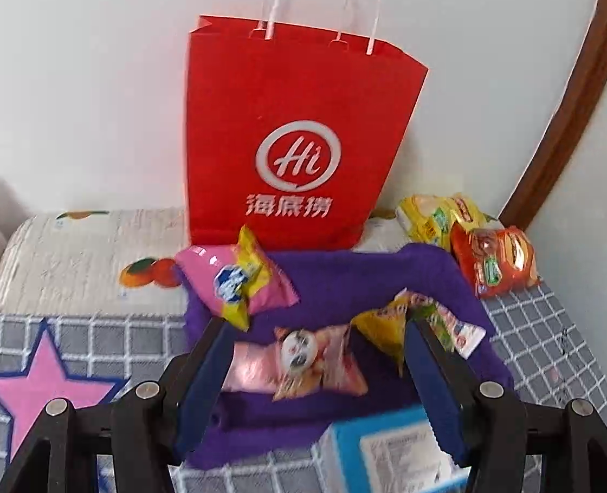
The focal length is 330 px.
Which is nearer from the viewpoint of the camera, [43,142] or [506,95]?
[43,142]

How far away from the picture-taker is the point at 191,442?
0.07 meters

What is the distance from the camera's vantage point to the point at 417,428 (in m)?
0.24

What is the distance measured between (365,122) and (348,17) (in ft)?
0.52

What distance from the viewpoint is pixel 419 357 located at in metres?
0.10

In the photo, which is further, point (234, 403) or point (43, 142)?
point (43, 142)

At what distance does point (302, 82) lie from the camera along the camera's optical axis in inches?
10.46

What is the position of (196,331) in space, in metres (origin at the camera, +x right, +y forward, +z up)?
(-0.103, 0.300, -0.082)

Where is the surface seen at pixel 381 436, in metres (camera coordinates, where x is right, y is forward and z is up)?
(0.062, 0.235, -0.156)

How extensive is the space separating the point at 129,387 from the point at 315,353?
186mm

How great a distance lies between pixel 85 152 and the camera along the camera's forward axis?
0.36m

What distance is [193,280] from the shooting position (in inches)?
12.46

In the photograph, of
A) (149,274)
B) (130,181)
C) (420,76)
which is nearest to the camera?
(420,76)

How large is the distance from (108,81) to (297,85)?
239mm

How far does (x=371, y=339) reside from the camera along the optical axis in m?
0.34

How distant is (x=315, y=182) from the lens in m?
0.35

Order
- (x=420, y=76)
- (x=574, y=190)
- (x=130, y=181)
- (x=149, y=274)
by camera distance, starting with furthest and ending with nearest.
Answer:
(x=574, y=190)
(x=130, y=181)
(x=149, y=274)
(x=420, y=76)

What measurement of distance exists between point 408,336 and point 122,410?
9.3 centimetres

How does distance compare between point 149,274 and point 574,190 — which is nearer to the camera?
point 149,274

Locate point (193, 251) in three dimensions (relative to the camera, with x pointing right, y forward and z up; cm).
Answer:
(-10.8, 31.3, -0.5)

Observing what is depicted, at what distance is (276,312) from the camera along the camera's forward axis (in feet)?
1.21

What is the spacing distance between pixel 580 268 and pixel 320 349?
2.071 ft

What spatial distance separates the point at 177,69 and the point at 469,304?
1.532ft
